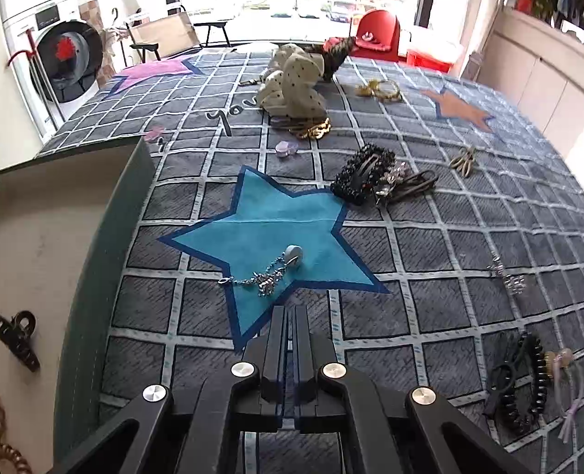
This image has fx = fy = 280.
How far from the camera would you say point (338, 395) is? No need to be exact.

7 cm.

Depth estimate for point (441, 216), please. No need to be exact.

19 cm.

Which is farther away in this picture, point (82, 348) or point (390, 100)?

Point (390, 100).

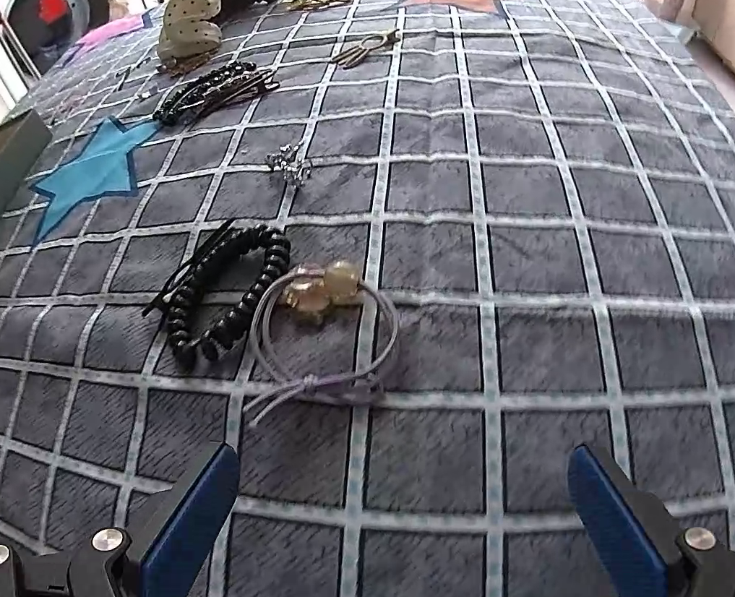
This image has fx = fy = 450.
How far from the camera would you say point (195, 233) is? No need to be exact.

20 cm.

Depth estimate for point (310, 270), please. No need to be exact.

16 cm.

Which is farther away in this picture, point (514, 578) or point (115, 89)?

Point (115, 89).

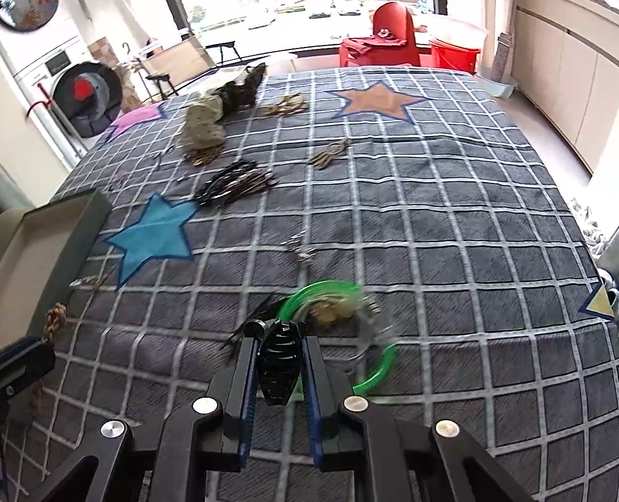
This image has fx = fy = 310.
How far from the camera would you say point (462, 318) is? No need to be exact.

19 cm.

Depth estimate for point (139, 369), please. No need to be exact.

20 cm.

